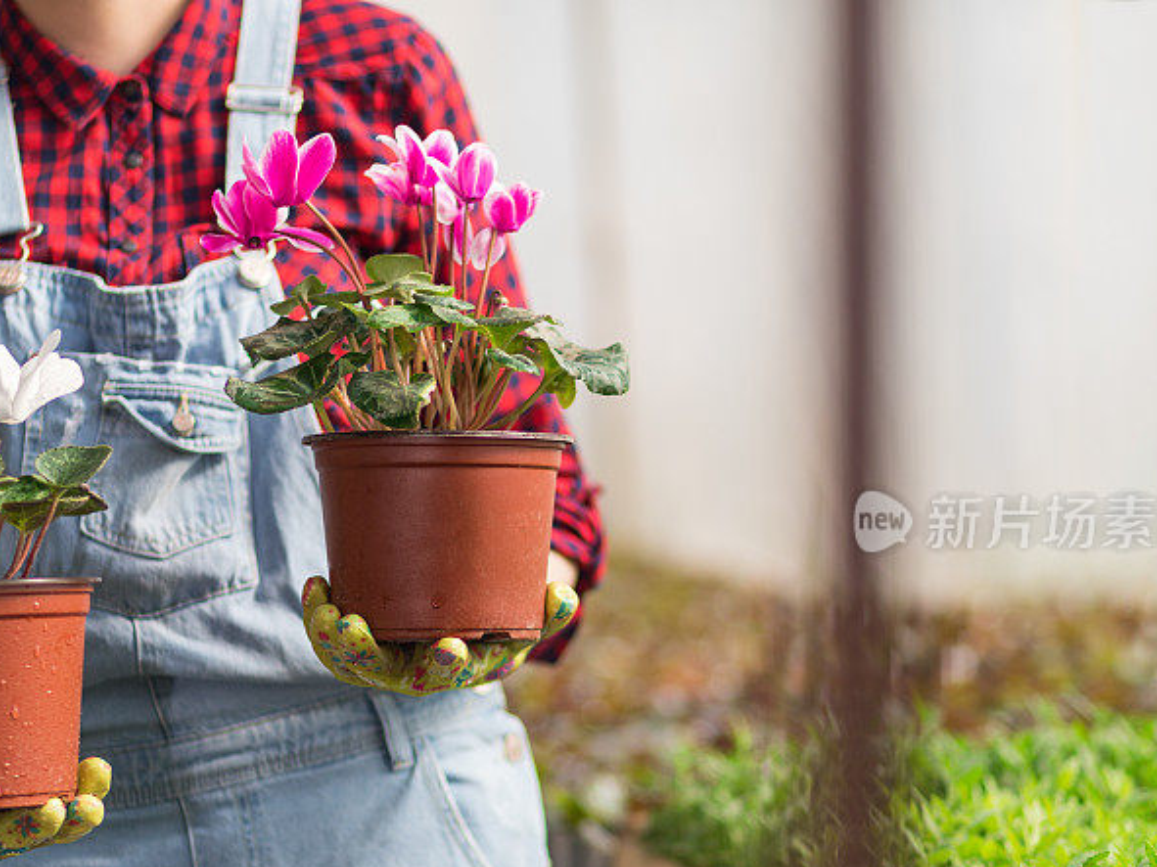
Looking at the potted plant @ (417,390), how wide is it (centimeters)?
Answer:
Just about 20.2 cm.
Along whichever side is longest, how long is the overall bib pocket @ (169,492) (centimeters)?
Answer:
Roughly 14.3 cm at its longest.
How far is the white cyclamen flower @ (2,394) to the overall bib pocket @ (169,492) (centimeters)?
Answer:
Somewhere around 18.5 cm.
